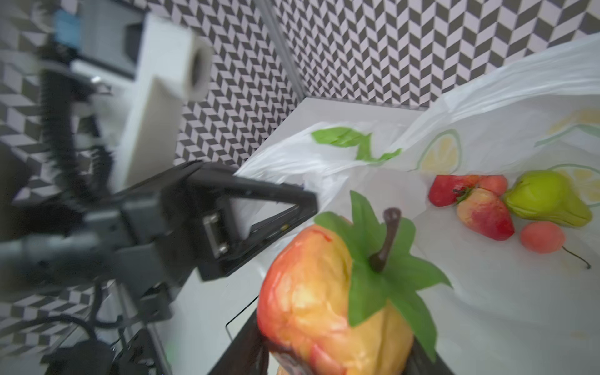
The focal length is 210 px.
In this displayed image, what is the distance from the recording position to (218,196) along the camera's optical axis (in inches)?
4.89

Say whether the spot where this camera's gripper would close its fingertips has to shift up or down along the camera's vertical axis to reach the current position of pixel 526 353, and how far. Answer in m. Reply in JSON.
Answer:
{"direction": "down", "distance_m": 0.115}

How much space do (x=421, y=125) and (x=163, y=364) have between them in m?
0.511

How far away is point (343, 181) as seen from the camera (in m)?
0.150

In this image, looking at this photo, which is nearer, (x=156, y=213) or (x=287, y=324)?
(x=287, y=324)

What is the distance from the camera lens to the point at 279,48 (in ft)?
2.178

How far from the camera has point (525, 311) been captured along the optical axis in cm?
24.6

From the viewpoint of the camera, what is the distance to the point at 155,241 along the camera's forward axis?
0.097 m

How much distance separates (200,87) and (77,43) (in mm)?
50

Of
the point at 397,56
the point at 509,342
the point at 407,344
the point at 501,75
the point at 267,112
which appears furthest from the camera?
the point at 267,112

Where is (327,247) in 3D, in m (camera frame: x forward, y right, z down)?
(0.070, 0.005, 0.017)

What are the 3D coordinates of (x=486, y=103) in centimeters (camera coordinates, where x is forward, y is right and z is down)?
(12.9, 10.7, -5.1)

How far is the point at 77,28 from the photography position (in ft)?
0.310

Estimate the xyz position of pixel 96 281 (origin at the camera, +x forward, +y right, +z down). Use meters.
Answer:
(0.112, -0.116, 0.045)

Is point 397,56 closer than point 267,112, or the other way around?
point 397,56

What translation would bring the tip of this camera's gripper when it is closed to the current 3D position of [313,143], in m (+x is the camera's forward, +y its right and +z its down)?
(0.037, 0.002, -0.079)

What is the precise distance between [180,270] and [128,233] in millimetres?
31

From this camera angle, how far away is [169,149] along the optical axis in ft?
0.441

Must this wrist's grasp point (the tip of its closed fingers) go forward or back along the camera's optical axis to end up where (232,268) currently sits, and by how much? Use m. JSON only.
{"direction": "forward", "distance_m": 0.044}

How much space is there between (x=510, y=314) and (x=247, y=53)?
77.5 cm

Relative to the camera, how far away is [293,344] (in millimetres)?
64

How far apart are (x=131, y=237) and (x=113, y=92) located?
7.1 cm

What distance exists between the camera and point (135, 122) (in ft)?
0.344

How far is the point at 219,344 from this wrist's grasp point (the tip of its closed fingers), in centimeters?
35.2

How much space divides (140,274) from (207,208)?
4.1 centimetres

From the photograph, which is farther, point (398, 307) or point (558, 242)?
point (558, 242)

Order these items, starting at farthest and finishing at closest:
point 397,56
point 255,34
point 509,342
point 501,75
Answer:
1. point 255,34
2. point 397,56
3. point 509,342
4. point 501,75
